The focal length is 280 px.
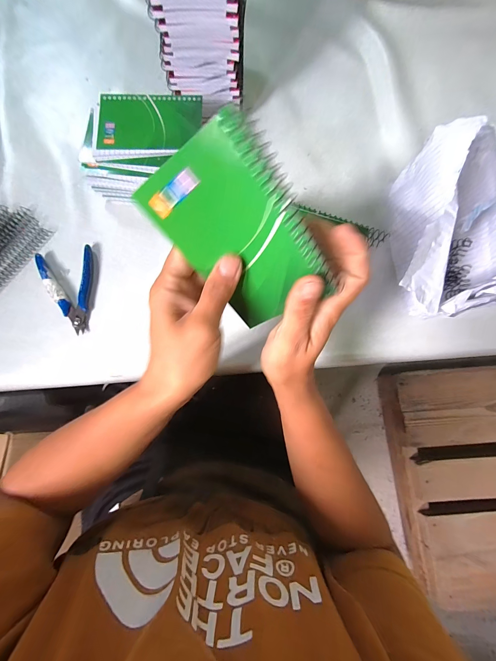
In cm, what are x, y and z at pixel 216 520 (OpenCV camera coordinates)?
(-3.2, 19.0, 28.0)

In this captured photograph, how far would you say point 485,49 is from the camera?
0.462 metres

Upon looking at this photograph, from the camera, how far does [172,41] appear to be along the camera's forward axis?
33.0 cm

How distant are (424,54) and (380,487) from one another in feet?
4.071

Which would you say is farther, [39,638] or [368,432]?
[368,432]

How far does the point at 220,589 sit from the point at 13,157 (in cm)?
57.6

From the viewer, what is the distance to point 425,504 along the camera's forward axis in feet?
3.040

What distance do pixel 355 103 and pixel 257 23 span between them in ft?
0.690

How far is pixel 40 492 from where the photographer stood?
0.241m

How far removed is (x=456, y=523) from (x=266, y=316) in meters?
1.090

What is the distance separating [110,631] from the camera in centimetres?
17.5

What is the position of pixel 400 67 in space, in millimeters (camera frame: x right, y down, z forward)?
(250, -431, 461)

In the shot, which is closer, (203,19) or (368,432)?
(203,19)

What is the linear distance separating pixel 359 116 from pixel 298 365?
442 mm

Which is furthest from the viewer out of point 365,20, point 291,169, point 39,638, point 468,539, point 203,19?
point 468,539

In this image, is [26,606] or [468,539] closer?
[26,606]

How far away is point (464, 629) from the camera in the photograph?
3.139 ft

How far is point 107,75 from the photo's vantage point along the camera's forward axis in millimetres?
456

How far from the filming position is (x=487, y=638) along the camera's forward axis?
94.4 centimetres

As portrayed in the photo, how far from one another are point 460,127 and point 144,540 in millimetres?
478

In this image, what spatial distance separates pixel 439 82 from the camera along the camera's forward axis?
45.3 cm

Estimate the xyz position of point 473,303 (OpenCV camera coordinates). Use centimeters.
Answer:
(24.0, -2.9, 29.9)

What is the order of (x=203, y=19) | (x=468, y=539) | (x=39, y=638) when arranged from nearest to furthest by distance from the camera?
1. (x=39, y=638)
2. (x=203, y=19)
3. (x=468, y=539)
